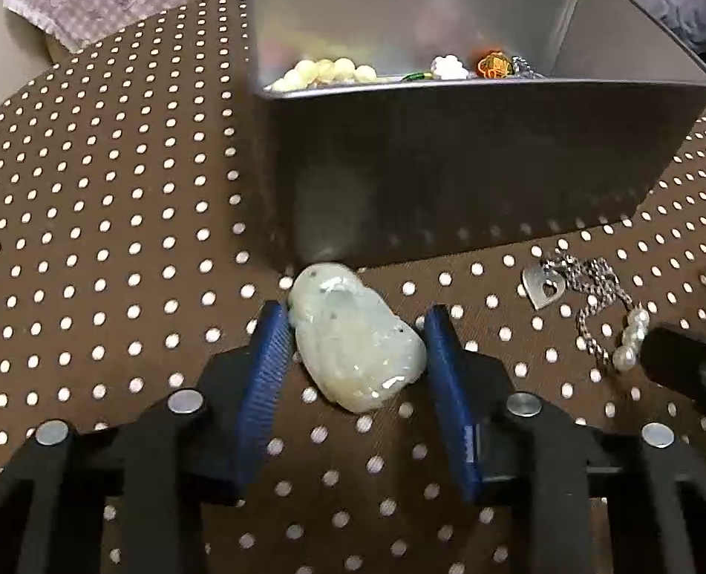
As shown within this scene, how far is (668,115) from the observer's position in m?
0.11

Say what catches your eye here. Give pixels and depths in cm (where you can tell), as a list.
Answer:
- pale jade pendant (358, 344): 11.5 cm
- cream bead bracelet (324, 71)
- tabletop (58, 266): 13.2 cm
- metal box (471, 164): 10.9 cm

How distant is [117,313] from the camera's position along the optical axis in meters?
0.13

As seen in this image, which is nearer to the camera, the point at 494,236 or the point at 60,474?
the point at 60,474

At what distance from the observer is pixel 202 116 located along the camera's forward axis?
0.564 ft

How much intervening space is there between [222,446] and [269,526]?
0.04 metres

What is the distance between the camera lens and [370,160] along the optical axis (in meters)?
0.10

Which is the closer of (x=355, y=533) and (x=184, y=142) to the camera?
(x=355, y=533)

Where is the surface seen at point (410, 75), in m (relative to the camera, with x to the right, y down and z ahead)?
(0.025, -0.088, 0.177)

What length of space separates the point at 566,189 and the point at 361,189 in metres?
0.07

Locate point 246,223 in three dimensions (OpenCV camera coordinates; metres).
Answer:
(-0.035, -0.020, 0.147)

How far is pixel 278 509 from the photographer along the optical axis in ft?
0.34

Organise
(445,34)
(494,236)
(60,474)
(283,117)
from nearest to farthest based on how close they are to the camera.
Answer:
(60,474), (283,117), (494,236), (445,34)

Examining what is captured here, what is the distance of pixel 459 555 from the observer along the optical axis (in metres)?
0.10

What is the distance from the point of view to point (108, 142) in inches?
6.32

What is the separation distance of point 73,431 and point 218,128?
133 mm

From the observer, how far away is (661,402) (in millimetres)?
122

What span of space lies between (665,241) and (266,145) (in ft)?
0.52
